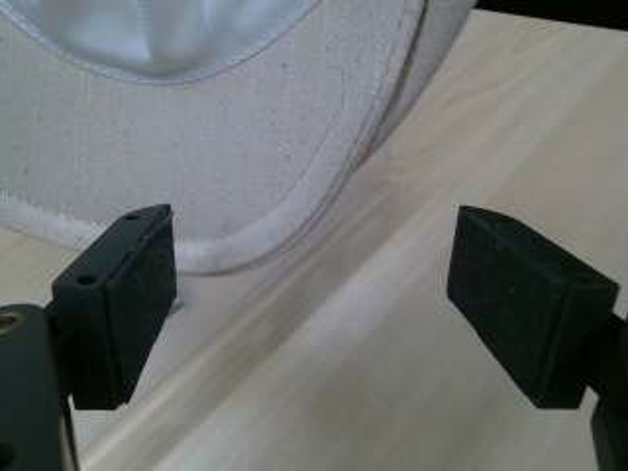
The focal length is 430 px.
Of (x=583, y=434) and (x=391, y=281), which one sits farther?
(x=391, y=281)

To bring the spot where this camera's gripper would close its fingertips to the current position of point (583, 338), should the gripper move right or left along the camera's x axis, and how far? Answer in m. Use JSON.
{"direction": "right", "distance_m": 0.049}

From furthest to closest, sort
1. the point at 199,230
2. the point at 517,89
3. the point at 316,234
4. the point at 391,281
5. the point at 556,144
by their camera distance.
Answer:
1. the point at 517,89
2. the point at 556,144
3. the point at 316,234
4. the point at 391,281
5. the point at 199,230

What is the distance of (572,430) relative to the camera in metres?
0.168

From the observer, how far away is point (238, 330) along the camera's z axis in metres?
0.216

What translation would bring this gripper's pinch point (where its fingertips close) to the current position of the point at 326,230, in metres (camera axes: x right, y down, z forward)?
(0.009, 0.002, 0.144)

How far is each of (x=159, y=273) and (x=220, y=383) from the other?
12.0cm

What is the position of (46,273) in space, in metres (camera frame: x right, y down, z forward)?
(-0.132, 0.019, 0.201)

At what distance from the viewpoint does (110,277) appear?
73mm

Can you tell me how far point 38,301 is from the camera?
20.3 cm

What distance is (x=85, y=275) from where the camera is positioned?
0.240 ft

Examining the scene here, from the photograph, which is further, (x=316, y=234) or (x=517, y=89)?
(x=517, y=89)

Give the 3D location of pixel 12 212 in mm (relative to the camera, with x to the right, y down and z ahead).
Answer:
(-130, -10, 175)

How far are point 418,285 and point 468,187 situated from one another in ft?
0.252

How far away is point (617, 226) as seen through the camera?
0.741ft

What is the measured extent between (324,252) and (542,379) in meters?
0.167

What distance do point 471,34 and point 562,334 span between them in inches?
14.64

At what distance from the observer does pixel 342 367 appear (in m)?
0.196

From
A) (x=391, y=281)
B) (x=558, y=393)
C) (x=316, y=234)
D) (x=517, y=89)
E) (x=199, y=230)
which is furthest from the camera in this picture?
(x=517, y=89)

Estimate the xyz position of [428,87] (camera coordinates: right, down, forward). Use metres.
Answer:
(0.088, -0.114, 0.334)

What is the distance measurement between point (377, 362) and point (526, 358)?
118 mm

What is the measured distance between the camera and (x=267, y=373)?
0.199 metres

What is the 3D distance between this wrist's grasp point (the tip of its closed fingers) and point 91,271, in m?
0.052

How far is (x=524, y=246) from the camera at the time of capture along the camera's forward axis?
89mm

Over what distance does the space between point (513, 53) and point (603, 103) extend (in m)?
0.086

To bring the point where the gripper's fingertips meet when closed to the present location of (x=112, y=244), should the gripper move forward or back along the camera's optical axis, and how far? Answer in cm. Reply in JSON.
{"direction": "back", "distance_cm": 2.2}

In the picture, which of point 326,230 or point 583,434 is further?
point 326,230
